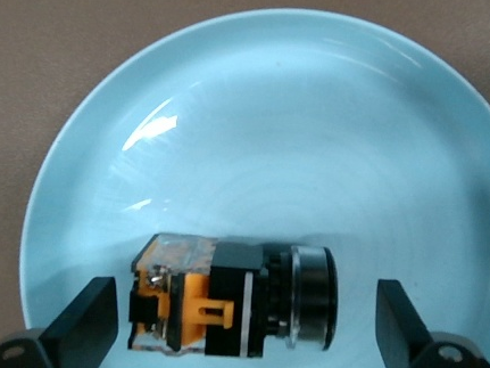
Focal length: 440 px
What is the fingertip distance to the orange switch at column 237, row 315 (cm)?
2.6 centimeters away.
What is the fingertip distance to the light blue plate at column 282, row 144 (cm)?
6.1 centimeters away.
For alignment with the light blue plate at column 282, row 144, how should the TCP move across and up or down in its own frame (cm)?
You'd move 1.3 centimeters to the right and 5.9 centimeters up.
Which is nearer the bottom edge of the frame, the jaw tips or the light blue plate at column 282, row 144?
The jaw tips are closer to the bottom edge than the light blue plate at column 282, row 144.
